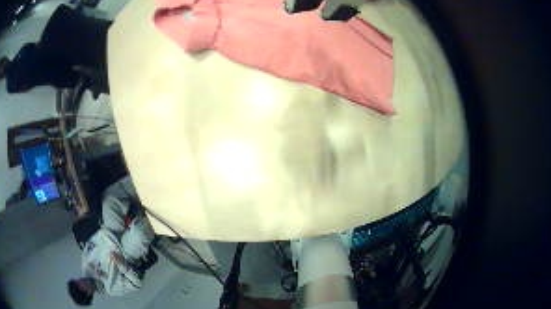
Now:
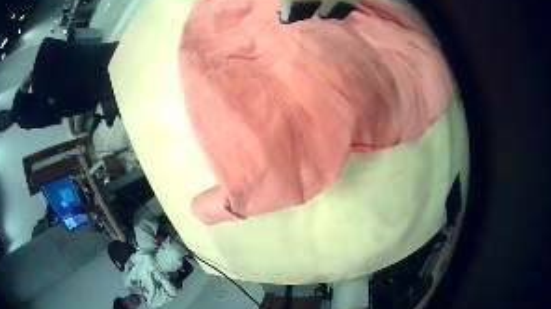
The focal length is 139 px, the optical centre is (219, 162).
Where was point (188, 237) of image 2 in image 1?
[140, 180]
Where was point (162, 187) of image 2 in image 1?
[125, 122]
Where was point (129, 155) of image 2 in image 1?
[110, 133]
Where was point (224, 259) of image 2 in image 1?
[171, 204]
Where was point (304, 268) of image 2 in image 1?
[254, 208]
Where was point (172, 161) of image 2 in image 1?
[137, 91]
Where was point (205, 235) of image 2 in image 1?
[154, 171]
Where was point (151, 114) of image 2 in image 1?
[132, 56]
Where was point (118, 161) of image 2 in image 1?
[97, 143]
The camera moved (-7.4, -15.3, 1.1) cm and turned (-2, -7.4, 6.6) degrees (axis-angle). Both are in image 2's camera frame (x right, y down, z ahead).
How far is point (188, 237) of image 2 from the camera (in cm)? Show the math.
Same point in image 1: (140, 180)
Lens distortion: too large to triangulate
Estimated depth ~ 35.7 cm
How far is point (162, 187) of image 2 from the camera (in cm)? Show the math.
Same point in image 1: (125, 122)
Lens distortion: too large to triangulate
Estimated depth ~ 33.5 cm
